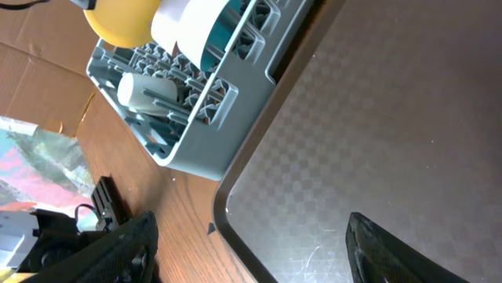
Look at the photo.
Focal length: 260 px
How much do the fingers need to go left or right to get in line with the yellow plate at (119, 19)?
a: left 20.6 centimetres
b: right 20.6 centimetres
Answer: a: left 20.6 centimetres
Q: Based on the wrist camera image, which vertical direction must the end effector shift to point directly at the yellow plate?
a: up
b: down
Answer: a: up
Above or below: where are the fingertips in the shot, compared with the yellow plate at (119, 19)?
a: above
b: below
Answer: b: below
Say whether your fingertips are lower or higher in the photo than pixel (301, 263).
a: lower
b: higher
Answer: b: higher
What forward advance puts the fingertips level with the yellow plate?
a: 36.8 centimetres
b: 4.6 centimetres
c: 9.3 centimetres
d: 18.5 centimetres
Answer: a: 36.8 centimetres
